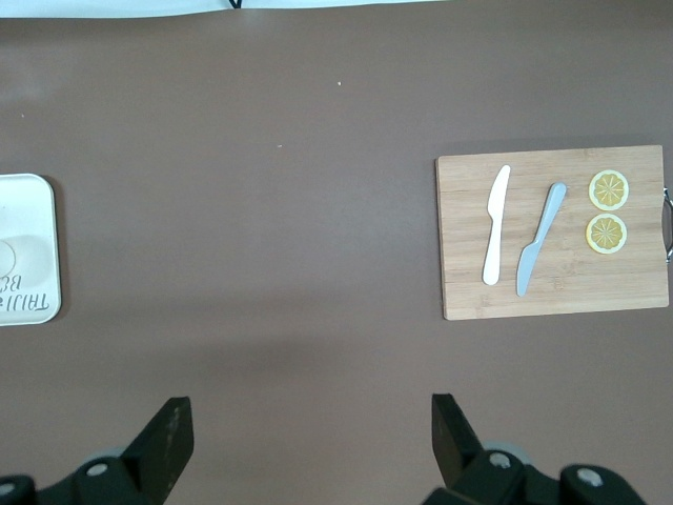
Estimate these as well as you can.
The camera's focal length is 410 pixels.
the wooden cutting board at (552, 235) depth from viewpoint	23.0 inches
distance from camera to pixel (162, 49)	23.4 inches
pixel (389, 87) ↔ the wooden cutting board at (552, 235) distance	12.5 inches
spatial distance pixel (65, 38) to pixel (162, 49)	5.6 inches
pixel (285, 229) to pixel (280, 350) straight line	7.0 inches
Distance (pixel (19, 451), pixel (489, 371))	27.8 inches
